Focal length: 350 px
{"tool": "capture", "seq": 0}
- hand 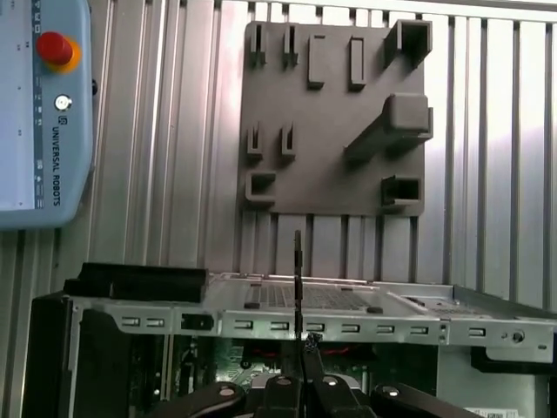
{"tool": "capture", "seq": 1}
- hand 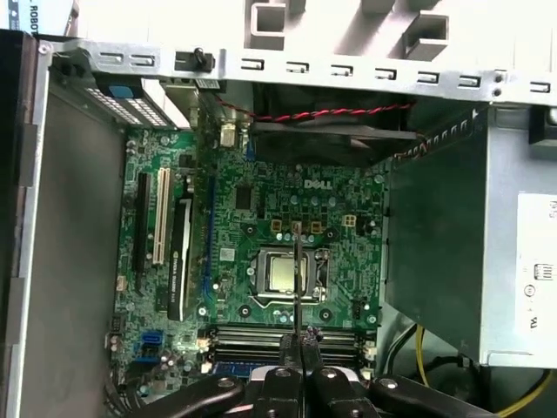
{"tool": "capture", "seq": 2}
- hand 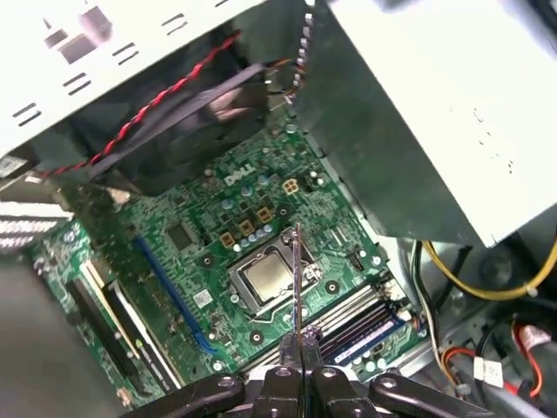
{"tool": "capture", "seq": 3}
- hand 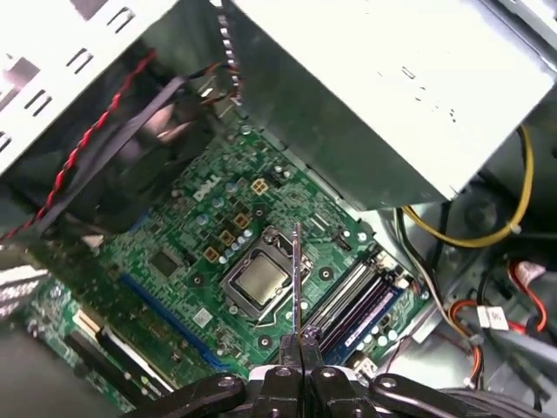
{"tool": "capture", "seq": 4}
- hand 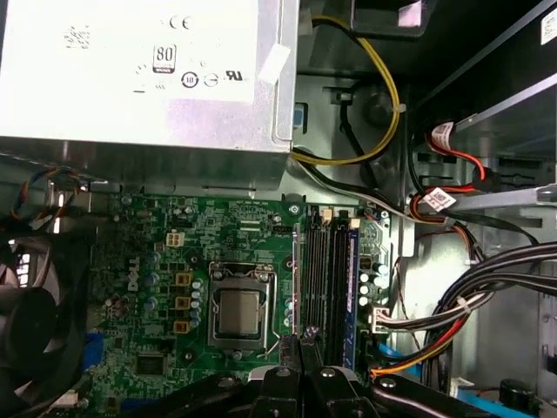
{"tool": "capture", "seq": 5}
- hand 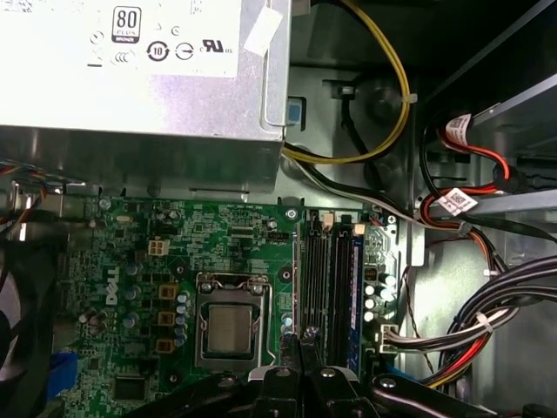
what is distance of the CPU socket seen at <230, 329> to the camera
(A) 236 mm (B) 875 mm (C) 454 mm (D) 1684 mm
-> A
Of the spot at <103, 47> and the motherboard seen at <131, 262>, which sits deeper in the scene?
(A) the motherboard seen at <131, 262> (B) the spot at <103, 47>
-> A
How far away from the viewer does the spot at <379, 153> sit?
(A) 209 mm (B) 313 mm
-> A
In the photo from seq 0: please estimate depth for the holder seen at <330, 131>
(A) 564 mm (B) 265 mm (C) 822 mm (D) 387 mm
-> D
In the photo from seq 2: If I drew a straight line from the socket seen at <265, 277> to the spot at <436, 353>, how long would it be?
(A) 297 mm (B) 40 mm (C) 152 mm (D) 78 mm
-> C
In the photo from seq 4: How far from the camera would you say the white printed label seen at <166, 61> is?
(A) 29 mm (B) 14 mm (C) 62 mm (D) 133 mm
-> D
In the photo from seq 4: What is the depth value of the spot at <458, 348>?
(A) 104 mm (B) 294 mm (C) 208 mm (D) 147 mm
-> B
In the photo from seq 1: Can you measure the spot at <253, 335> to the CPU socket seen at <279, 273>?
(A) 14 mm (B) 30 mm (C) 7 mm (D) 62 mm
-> D
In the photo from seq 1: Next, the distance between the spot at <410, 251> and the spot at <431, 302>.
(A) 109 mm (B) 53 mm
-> B
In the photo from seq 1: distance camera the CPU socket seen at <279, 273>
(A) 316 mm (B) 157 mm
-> A
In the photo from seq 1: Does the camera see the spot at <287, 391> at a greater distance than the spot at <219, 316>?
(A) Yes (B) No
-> B
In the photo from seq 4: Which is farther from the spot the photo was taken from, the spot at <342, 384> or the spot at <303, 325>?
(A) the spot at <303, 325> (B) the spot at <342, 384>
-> A
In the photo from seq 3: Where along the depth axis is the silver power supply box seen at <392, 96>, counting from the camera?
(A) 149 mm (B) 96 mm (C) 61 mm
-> A
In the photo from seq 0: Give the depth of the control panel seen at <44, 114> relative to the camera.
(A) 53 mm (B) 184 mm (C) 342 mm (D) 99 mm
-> C
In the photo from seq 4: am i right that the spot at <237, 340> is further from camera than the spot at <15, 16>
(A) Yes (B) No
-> A
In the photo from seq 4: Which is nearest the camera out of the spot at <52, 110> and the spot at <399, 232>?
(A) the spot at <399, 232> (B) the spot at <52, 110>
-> B
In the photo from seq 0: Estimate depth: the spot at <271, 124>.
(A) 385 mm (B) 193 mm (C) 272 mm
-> A
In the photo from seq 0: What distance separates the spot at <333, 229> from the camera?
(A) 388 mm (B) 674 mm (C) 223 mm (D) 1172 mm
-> A
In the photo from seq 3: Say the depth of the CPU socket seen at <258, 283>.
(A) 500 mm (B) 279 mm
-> B
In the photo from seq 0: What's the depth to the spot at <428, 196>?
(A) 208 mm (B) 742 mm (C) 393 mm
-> C
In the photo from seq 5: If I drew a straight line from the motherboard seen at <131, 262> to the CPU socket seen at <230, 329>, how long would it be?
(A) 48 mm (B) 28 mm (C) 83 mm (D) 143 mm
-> C
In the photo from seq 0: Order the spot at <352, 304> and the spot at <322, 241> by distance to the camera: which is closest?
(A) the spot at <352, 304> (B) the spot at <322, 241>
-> A
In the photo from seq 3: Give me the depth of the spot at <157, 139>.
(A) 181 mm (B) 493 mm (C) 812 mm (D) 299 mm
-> A
